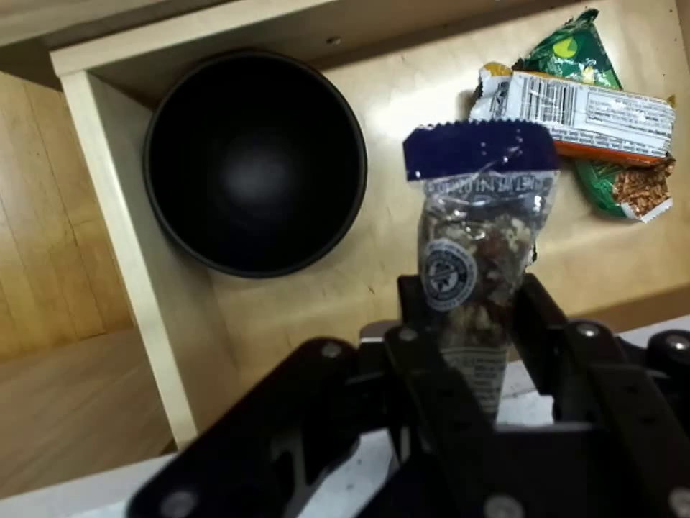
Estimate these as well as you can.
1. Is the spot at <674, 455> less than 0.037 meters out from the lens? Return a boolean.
False
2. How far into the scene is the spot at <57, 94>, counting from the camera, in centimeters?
105.2 centimeters
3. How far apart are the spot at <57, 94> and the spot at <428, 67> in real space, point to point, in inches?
37.9 inches
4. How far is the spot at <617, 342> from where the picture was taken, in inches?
4.7 inches
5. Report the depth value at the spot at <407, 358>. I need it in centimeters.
11.4 centimeters
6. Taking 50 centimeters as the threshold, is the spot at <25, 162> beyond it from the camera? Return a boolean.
True
